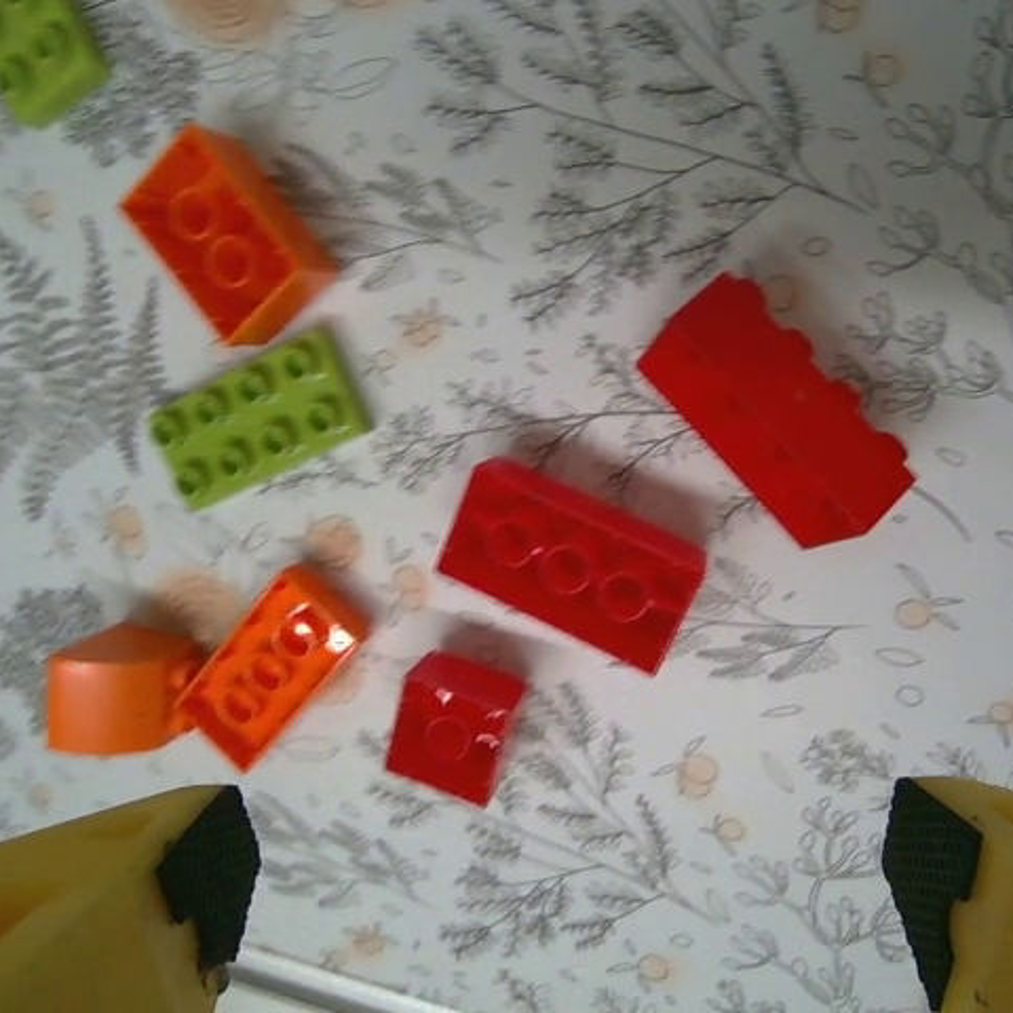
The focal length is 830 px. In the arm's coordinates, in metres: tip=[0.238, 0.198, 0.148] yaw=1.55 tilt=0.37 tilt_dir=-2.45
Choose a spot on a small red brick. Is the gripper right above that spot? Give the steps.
Small red brick: at (454, 724)
Spot straight below the gripper: (677, 576)
Gap right in the picture: about -0.059 m
Gap up in the picture: about -0.044 m
Picture right, in the arm's axes = (cos(yaw), sin(yaw)) = (cos(1.55), sin(1.55)) = (0.021, 1.000)
Picture up, in the arm's axes = (-sin(yaw), cos(yaw)) = (-1.000, 0.021)
Move = gap right * picture right + gap up * picture up = -0.059 * (0.021, 1.000) + (-0.044) * (-1.000, 0.021) = (0.043, -0.060) m
Goal = tip + move = (0.238, 0.198) + (0.043, -0.060) = (0.281, 0.138) m
Distance to move = sqrt(0.043^2 + (-0.060)^2) = 0.074 m
Lined up (within 0.02 m)? 0.074 >= 0.02, so no
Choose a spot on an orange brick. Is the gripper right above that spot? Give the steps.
Orange brick: at (275, 661)
Spot straight below the gripper: (677, 576)
Gap right in the picture: about -0.120 m
Gap up in the picture: about -0.034 m
Picture right, in the arm's axes = (cos(yaw), sin(yaw)) = (cos(1.55), sin(1.55)) = (0.021, 1.000)
Picture up, in the arm's axes = (-sin(yaw), cos(yaw)) = (-1.000, 0.021)
Move = gap right * picture right + gap up * picture up = -0.120 * (0.021, 1.000) + (-0.034) * (-1.000, 0.021) = (0.031, -0.121) m
Goal = tip + move = (0.238, 0.198) + (0.031, -0.121) = (0.269, 0.077) m
Distance to move = sqrt(0.031^2 + (-0.121)^2) = 0.125 m
Lined up (within 0.02 m)? 0.125 >= 0.02, so no
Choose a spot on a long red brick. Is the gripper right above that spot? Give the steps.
Long red brick: at (570, 562)
Spot straight below the gripper: (677, 576)
Gap right in the picture: about -0.026 m
Gap up in the picture: about 0.002 m
Picture right, in the arm's axes = (cos(yaw), sin(yaw)) = (cos(1.55), sin(1.55)) = (0.021, 1.000)
Picture up, in the arm's axes = (-sin(yaw), cos(yaw)) = (-1.000, 0.021)
Move = gap right * picture right + gap up * picture up = -0.026 * (0.021, 1.000) + 0.002 * (-1.000, 0.021) = (-0.003, -0.026) m
Goal = tip + move = (0.238, 0.198) + (-0.003, -0.026) = (0.235, 0.172) m
Distance to move = sqrt((-0.003)^2 + (-0.026)^2) = 0.026 m
Lined up (within 0.02 m)? 0.026 >= 0.02, so no
